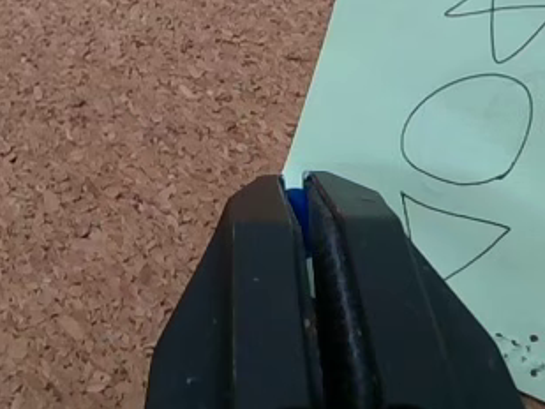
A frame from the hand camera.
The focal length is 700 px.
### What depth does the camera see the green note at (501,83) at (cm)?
Close to 10.6 centimetres.

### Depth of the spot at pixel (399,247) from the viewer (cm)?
Its depth is about 7.7 centimetres.

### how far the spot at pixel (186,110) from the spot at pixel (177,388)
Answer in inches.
approx 2.6 inches

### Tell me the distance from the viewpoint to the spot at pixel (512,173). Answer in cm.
About 10.6 centimetres.

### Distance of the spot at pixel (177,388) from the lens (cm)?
It's about 6.4 centimetres away.

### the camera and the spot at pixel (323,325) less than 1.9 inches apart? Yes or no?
no

